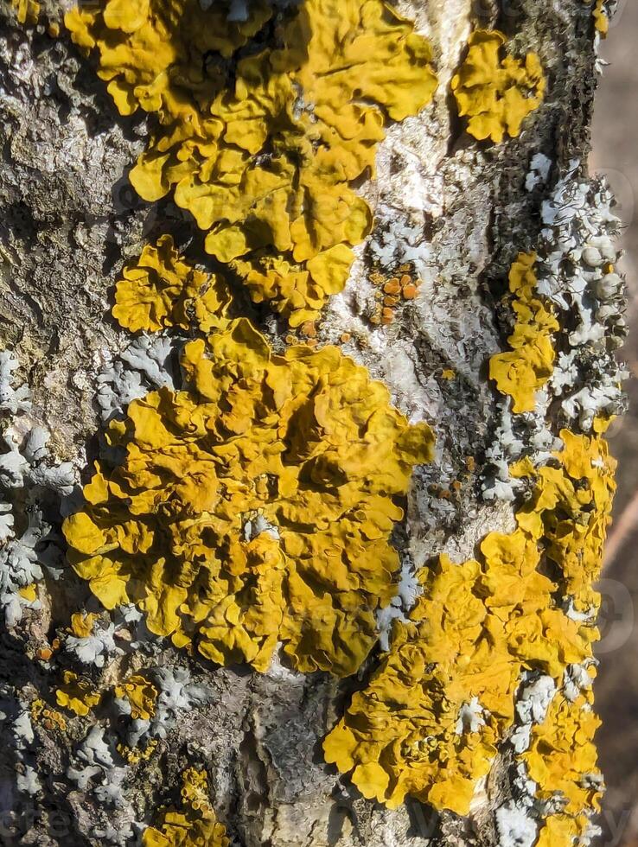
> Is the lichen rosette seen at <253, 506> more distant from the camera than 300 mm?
no
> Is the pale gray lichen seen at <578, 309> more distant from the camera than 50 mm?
yes
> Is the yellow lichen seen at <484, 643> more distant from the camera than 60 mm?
yes
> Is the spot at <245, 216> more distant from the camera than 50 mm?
yes
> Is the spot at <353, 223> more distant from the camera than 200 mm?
no
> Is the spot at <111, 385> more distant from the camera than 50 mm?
yes
